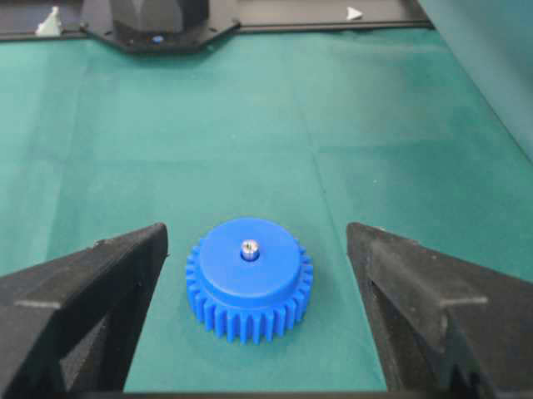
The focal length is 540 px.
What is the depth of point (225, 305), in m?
0.335
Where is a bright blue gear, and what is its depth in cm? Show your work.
Pixel: (254, 299)
Opposite edges: (186, 276), (311, 284)
Span in the image = sqrt((311 - 186)^2 + (284 - 276)^2) = 125 px
Physical span ≈ 8.2 cm
Depth = focal length * physical span / span in the image = 540 * 8.2 / 125 = 35.4 cm
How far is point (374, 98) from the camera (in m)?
0.549
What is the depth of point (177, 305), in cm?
36.8
